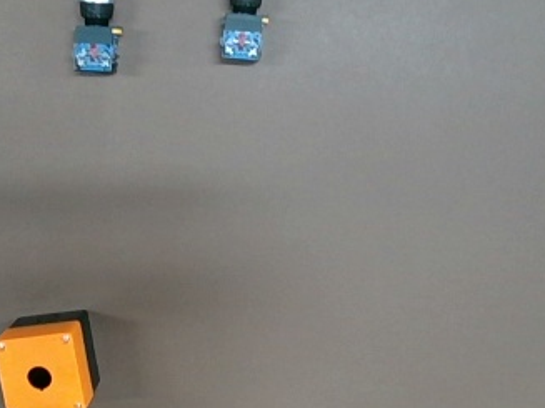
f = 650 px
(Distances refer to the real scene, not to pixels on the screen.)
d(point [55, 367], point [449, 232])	0.385 m
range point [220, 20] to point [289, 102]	0.096 m
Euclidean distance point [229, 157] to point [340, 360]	0.230 m
